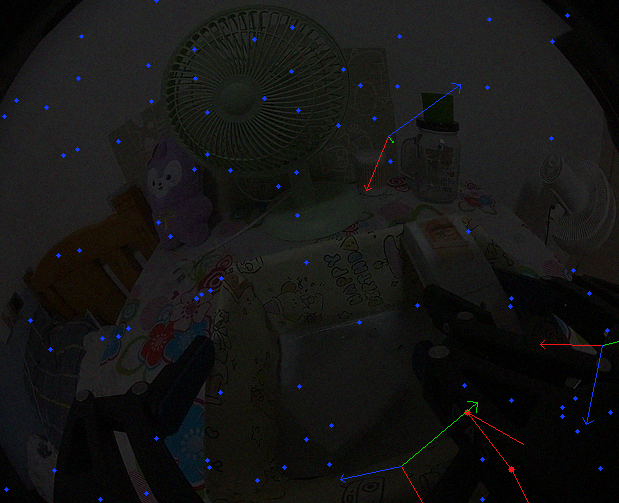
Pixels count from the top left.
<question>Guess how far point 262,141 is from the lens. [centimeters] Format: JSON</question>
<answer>{"value_cm": 21.7}</answer>
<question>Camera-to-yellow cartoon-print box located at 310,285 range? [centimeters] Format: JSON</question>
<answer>{"value_cm": 17.8}</answer>
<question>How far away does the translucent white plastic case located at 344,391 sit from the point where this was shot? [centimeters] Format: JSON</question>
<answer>{"value_cm": 14.3}</answer>
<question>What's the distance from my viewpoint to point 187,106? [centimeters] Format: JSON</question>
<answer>{"value_cm": 18.7}</answer>
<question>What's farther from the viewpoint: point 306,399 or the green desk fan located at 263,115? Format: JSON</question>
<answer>{"value": "green desk fan located at 263,115"}</answer>
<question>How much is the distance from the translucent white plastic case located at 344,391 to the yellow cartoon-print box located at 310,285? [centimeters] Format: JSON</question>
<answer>{"value_cm": 8.1}</answer>
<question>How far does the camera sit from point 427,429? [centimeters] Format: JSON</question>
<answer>{"value_cm": 13.2}</answer>
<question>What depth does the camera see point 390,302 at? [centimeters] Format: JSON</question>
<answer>{"value_cm": 20.0}</answer>
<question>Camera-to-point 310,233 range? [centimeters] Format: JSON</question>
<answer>{"value_cm": 34.4}</answer>
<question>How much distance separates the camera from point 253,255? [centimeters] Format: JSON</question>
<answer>{"value_cm": 34.4}</answer>
